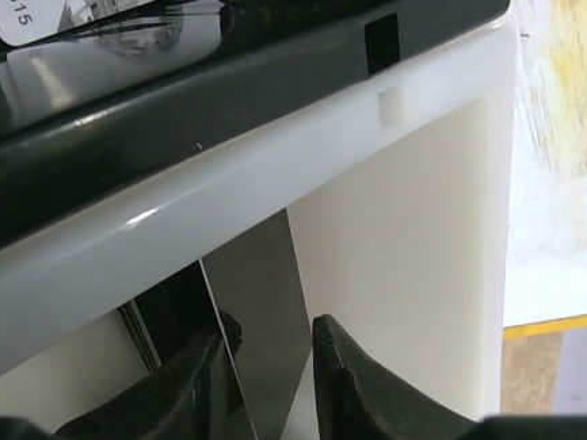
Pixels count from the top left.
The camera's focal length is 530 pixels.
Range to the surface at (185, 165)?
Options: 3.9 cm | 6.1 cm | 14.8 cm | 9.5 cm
6.1 cm
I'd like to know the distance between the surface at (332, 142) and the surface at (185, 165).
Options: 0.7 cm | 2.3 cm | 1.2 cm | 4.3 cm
2.3 cm
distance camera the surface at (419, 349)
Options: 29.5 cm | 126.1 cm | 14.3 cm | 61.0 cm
14.3 cm
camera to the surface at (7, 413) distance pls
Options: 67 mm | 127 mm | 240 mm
127 mm
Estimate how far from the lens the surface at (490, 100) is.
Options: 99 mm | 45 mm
99 mm
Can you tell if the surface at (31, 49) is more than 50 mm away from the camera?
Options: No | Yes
Yes
